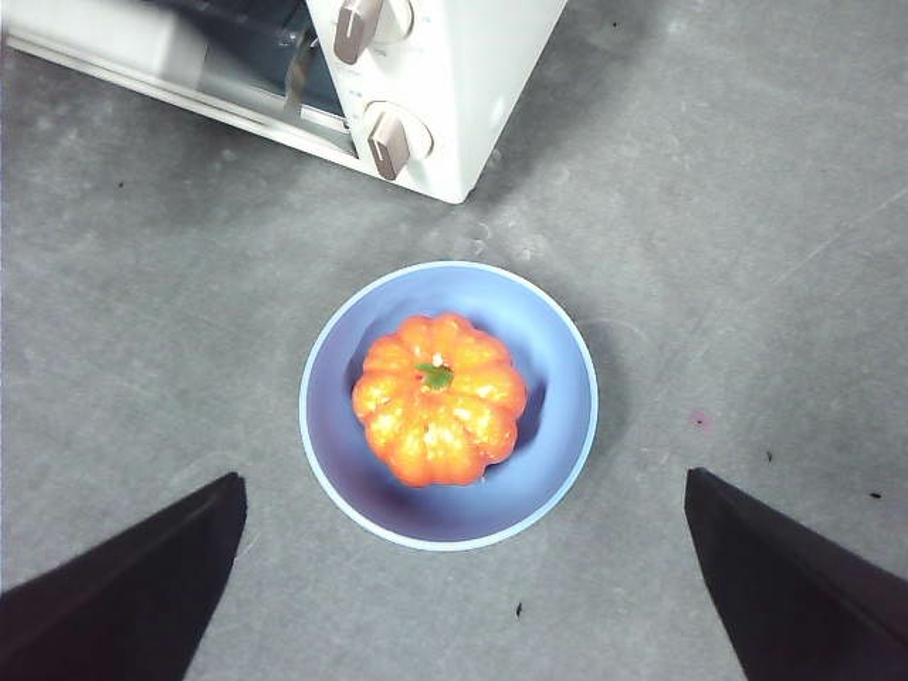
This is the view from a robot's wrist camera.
With the gripper as reference, the pumpkin at pixel <437, 399> sits to the left.
The approach-axis offset between the TCP and the pumpkin at pixel <437, 399> is 15.3 cm.
The forward distance from the fingertips along the gripper's pointing direction to the bowl at pixel <561, 427> is 17.2 cm.
From the hand's current position, the bowl at pixel <561, 427> is to the right.
